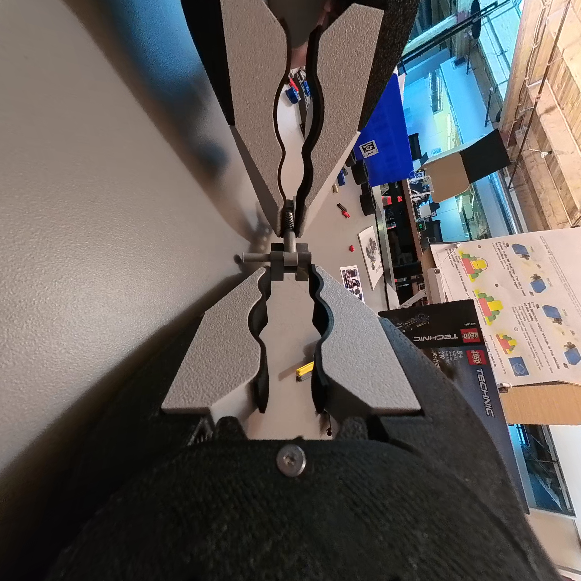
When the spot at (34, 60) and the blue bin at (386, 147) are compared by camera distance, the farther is the blue bin at (386, 147).
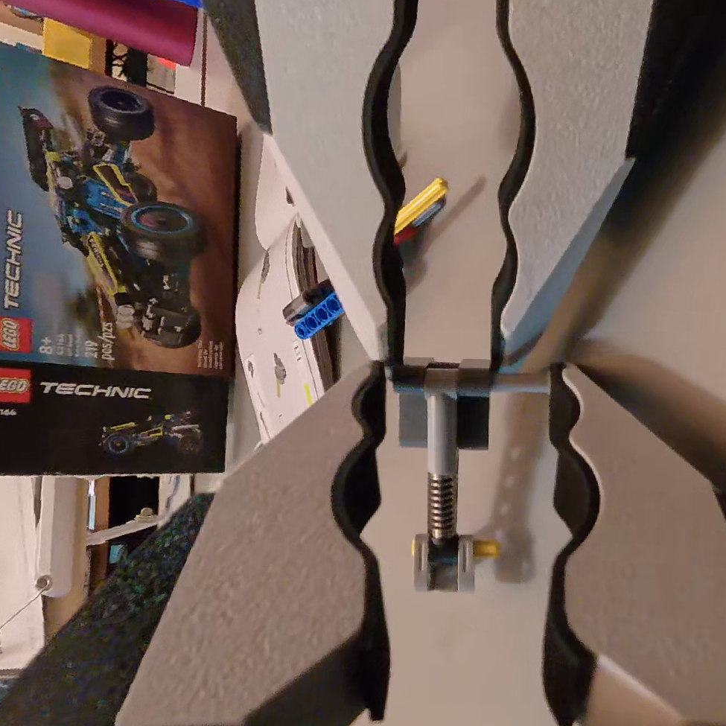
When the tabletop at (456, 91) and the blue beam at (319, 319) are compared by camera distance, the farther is the blue beam.
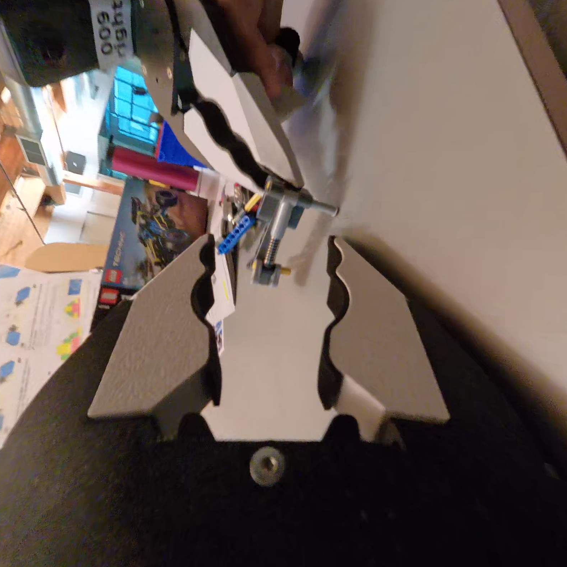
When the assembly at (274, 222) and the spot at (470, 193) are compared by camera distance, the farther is the assembly at (274, 222).
